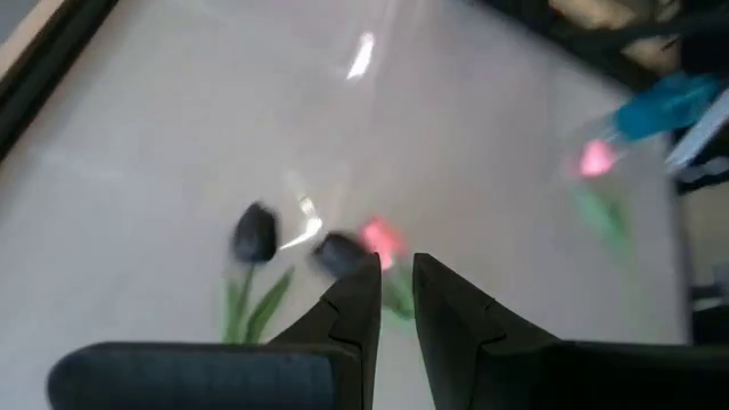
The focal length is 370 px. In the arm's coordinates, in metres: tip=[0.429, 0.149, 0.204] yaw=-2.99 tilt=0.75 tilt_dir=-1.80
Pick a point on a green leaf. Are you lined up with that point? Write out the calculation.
Green leaf: at (264, 311)
Spot straight below the gripper: (295, 315)
Error right in the picture: about -0.025 m
Error up in the picture: about 0.002 m
Picture right, in the arm's axes = (cos(yaw), sin(yaw)) = (cos(-2.99), sin(-2.99)) = (-0.989, -0.151)
Picture up, in the arm's axes = (-sin(yaw), cos(yaw)) = (0.151, -0.989)
Move = error right * picture right + error up * picture up = -0.025 * (-0.989, -0.151) + 0.002 * (0.151, -0.989) = (0.025, 0.002) m
Goal = tip + move = (0.429, 0.149) + (0.025, 0.002) = (0.454, 0.151) m
Length of the move = sqrt(0.025^2 + 0.002^2) = 0.025 m
Lined up (within 0.02 m)? 0.025 >= 0.02, so no
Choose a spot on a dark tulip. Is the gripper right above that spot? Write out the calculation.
Dark tulip: at (254, 235)
Spot straight below the gripper: (295, 315)
Error right in the picture: about -0.039 m
Error up in the picture: about 0.055 m
Picture right, in the arm's axes = (cos(yaw), sin(yaw)) = (cos(-2.99), sin(-2.99)) = (-0.989, -0.151)
Picture up, in the arm's axes = (-sin(yaw), cos(yaw)) = (0.151, -0.989)
Move = error right * picture right + error up * picture up = -0.039 * (-0.989, -0.151) + 0.055 * (0.151, -0.989) = (0.047, -0.049) m
Goal = tip + move = (0.429, 0.149) + (0.047, -0.049) = (0.476, 0.100) m
Length of the move = sqrt(0.047^2 + (-0.049)^2) = 0.068 m
Lined up (within 0.02 m)? 0.068 >= 0.02, so no
